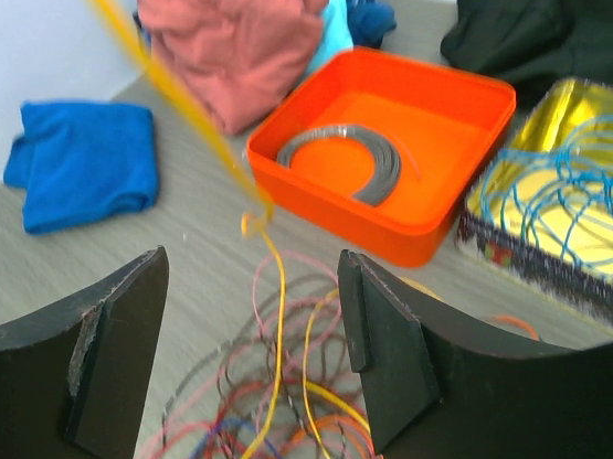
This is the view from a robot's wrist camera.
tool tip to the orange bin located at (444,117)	37.0 cm.
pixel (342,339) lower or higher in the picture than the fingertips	Lower.
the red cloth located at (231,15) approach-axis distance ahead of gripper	35.8 cm.
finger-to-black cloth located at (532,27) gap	40.6 cm.
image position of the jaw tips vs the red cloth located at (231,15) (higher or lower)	Lower.
